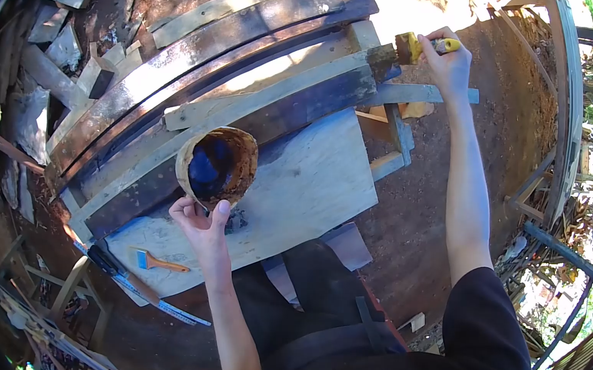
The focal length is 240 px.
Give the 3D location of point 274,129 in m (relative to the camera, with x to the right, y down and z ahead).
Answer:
(-0.044, -0.106, 0.444)

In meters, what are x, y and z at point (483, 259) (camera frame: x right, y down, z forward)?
(0.297, 0.127, 0.278)

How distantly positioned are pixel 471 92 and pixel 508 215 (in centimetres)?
270.9

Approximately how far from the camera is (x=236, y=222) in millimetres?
471

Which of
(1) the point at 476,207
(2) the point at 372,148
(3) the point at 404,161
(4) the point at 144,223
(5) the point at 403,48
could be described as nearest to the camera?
(1) the point at 476,207

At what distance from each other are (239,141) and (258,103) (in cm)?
10.2

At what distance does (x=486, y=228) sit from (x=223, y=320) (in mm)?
484

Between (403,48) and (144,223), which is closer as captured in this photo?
(403,48)

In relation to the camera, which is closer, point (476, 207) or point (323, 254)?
point (476, 207)

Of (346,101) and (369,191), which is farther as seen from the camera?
(369,191)

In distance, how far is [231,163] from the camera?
17.74 inches

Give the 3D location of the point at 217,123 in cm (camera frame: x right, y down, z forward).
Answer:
(-15.3, -11.6, 42.6)

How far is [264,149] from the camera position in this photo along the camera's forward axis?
493mm

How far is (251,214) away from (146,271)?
383 mm

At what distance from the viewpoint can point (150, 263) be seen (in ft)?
1.743

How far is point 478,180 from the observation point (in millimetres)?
311

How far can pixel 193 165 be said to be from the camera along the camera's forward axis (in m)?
0.392

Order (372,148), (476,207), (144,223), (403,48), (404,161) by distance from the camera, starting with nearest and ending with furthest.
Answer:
(476,207) < (403,48) < (144,223) < (404,161) < (372,148)

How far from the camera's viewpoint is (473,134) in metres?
0.309

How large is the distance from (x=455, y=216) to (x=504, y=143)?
223.8cm

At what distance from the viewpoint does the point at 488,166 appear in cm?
171.4

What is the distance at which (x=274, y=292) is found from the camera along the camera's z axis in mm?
618

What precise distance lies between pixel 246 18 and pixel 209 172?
294 millimetres
